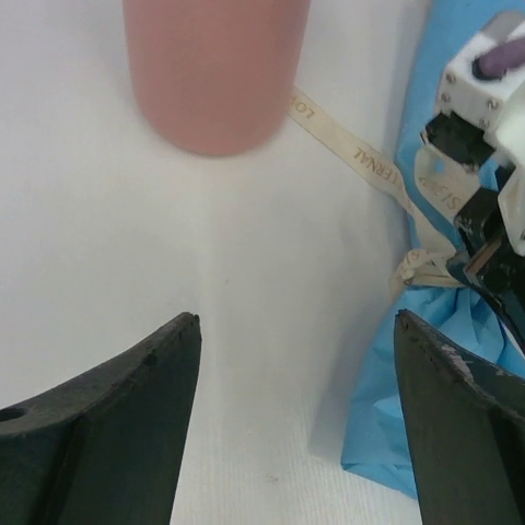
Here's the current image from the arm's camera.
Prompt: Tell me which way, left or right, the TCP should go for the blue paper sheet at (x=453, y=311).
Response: Pretty sure it's right.

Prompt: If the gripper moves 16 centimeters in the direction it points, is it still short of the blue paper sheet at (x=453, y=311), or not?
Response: No

